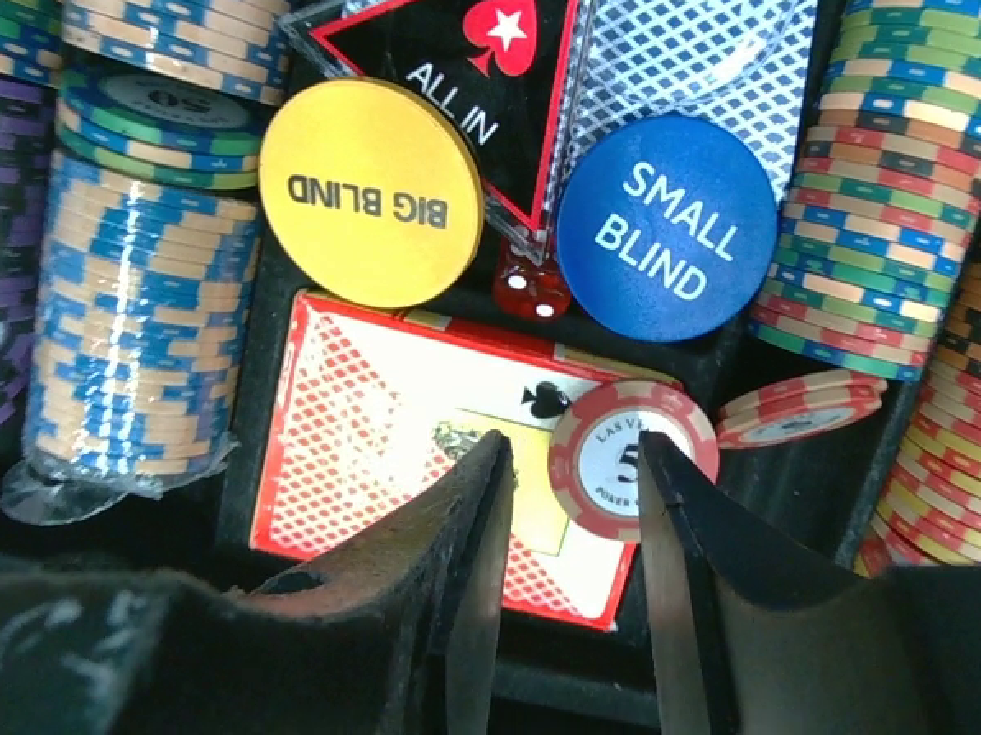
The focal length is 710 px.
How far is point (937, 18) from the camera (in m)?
0.132
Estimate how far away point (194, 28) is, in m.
0.128
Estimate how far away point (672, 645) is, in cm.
11.2
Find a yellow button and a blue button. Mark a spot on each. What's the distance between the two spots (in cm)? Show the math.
Yellow button: pixel (367, 166), depth ≈ 14.2 cm
Blue button: pixel (666, 209), depth ≈ 15.0 cm
Difference in the image plane ≈ 6.1 cm
Depth difference = 15.0 - 14.2 = 0.8 cm
Straight-line distance = √(difference in the image plane² + depth difference²) = √(6.1² + 0.8²) = 6.2 cm
